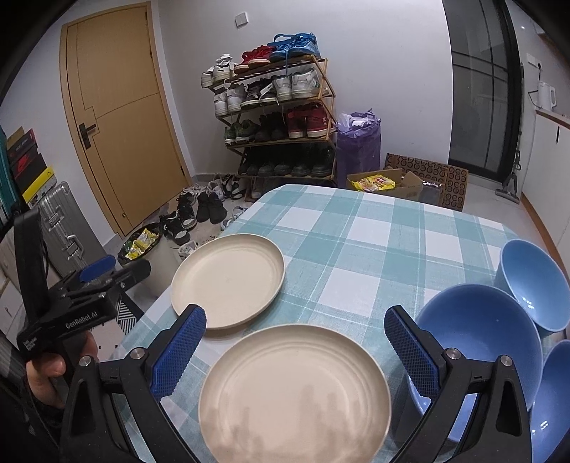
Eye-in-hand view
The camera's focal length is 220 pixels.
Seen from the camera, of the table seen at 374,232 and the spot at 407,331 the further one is the table seen at 374,232.
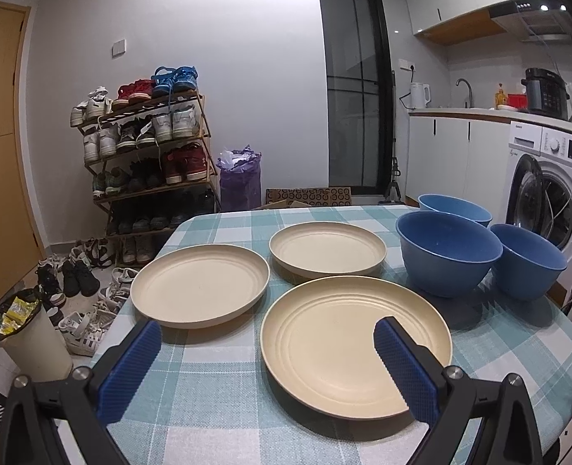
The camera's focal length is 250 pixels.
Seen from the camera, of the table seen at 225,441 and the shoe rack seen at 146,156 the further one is the shoe rack.
